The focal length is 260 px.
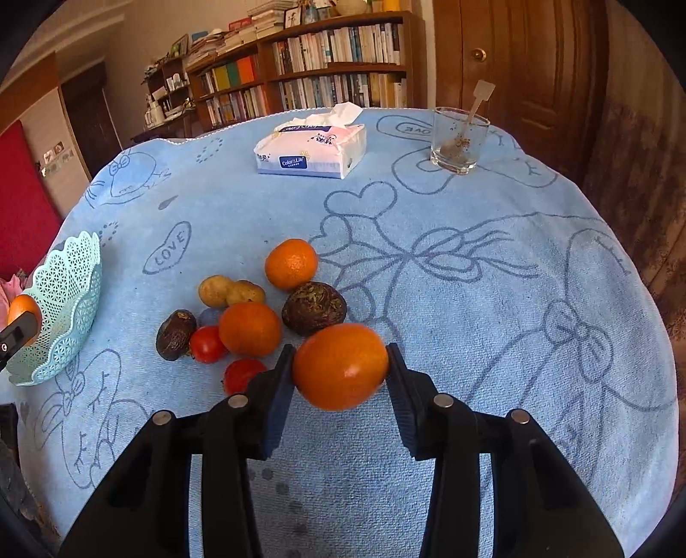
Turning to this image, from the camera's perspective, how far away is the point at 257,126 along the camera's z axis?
428mm

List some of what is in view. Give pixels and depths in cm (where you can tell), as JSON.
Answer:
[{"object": "soft tissue pack", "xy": [312, 148], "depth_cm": 27.7}, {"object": "blue terry tablecloth", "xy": [472, 266], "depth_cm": 19.7}, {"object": "white spoon", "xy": [477, 103], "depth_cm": 26.4}, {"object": "clear glass", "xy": [458, 140]}]

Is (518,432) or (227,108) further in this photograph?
(227,108)

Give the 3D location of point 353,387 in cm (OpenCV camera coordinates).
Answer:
(0.5, 4.0, 9.7)

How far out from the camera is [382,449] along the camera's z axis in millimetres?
123

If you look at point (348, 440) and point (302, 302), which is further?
point (302, 302)

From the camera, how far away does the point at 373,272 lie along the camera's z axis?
0.202 m

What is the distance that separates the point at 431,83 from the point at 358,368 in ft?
4.545

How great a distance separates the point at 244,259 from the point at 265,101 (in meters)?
1.591

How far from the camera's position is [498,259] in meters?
0.198

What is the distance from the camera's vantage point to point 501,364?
0.466 feet

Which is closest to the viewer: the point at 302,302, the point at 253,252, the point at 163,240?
the point at 302,302

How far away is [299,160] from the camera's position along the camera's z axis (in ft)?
0.956

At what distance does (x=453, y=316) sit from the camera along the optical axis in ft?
0.562

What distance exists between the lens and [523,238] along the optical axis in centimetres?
21.0

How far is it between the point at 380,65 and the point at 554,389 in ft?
4.117

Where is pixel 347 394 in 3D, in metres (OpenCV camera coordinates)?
(0.003, 0.044, 0.097)

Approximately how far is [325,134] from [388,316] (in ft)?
0.760
